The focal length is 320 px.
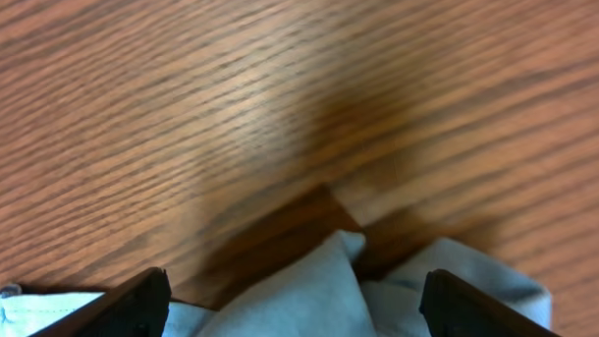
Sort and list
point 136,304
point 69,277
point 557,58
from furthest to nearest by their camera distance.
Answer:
1. point 69,277
2. point 557,58
3. point 136,304

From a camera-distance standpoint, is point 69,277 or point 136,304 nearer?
point 136,304

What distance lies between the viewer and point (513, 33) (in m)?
0.113

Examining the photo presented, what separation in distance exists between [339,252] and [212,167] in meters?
0.059

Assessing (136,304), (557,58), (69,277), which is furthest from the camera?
(69,277)

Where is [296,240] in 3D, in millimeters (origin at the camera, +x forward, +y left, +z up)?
(133, 1, -30)

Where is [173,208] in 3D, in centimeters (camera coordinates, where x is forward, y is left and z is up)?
(13.2, 5.3, -1.7)

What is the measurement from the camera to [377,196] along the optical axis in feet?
0.418

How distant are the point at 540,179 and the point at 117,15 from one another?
17.3 centimetres

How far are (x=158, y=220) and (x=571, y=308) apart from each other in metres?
0.177

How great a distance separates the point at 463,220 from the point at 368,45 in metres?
0.078

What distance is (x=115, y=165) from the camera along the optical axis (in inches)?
5.08

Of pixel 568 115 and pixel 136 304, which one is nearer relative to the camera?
pixel 136 304

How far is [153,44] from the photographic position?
0.389ft

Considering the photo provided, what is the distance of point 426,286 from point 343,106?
67 millimetres

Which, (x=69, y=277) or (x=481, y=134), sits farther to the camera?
(x=69, y=277)

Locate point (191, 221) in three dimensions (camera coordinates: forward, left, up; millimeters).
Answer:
(133, 45, -22)

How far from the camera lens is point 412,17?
113mm

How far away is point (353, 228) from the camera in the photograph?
0.131 metres

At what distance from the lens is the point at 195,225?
133 mm

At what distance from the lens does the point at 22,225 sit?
13.6cm

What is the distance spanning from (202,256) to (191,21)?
9.4 centimetres

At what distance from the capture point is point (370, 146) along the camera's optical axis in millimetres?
123
